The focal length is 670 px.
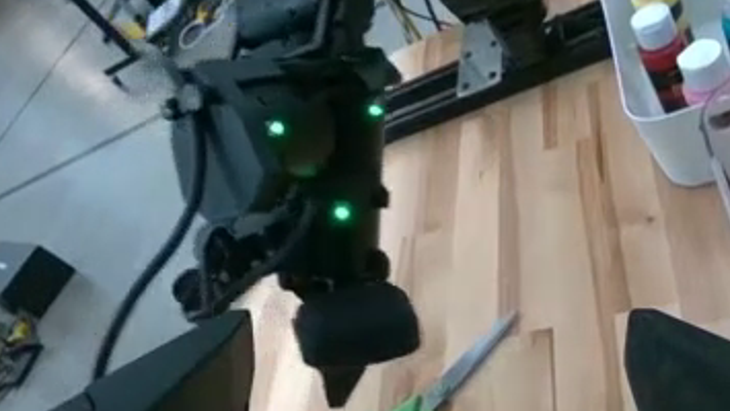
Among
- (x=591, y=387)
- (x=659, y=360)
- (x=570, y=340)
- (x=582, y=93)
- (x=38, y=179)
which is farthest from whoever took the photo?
(x=38, y=179)

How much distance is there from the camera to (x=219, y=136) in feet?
1.034

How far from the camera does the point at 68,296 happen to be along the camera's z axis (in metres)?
3.052

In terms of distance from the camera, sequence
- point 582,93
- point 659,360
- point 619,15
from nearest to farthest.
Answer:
point 659,360 → point 619,15 → point 582,93

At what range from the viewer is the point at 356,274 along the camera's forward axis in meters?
0.394

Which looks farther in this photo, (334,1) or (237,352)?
(334,1)

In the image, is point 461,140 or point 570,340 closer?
point 570,340

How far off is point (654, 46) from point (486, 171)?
0.649 ft

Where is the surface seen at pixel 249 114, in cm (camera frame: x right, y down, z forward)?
(-5.2, -4.1, 30.5)

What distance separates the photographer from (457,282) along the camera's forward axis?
551 mm

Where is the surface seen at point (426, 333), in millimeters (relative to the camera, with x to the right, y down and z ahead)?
(50, 104, 536)

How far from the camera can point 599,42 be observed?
2.043 ft

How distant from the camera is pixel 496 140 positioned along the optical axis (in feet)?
2.109

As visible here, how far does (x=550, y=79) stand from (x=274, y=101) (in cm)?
41.1

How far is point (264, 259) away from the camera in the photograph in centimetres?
38.2

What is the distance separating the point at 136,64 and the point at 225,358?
201.99 inches

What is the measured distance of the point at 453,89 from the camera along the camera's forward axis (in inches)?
27.88

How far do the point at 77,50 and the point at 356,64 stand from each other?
5707mm

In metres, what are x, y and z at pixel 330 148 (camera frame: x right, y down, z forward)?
(-0.018, -0.029, 0.351)

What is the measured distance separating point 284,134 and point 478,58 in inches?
17.36

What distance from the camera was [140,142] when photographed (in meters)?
3.800

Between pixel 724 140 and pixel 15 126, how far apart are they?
5.730 metres

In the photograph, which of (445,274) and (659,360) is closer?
(659,360)
